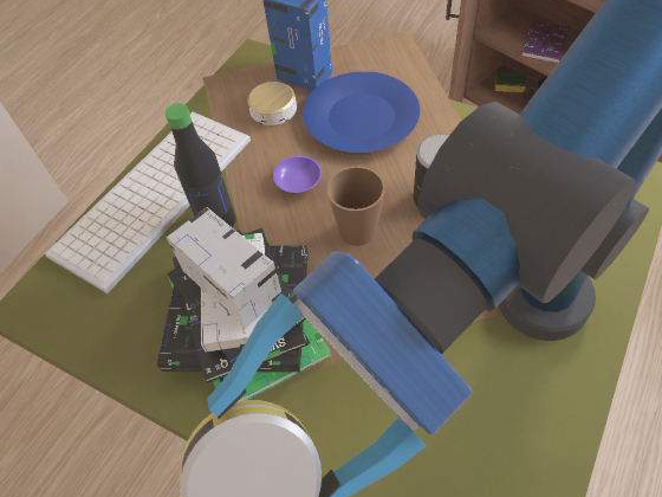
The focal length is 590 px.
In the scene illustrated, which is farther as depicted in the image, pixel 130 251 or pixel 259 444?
pixel 130 251

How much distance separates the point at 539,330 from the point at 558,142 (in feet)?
1.50

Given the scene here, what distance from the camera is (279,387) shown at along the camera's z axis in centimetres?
78.0

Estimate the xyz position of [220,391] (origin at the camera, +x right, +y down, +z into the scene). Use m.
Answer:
(-0.067, 0.086, 0.358)

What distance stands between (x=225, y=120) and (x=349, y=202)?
0.33m

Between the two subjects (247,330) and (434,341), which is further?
(247,330)

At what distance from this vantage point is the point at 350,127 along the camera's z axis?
40.93 inches

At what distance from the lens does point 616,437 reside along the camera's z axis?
1.44 metres

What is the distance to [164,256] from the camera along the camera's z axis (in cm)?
91.3

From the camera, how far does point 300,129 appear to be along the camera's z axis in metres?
1.05

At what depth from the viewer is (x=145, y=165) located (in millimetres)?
1002

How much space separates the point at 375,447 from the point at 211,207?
1.828 ft

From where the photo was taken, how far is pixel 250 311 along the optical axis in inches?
28.32

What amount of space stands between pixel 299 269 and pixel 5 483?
1143 mm

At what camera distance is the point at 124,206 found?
95.3cm

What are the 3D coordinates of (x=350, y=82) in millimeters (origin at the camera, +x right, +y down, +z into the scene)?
(36, -308, 1094)

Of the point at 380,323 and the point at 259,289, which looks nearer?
the point at 380,323
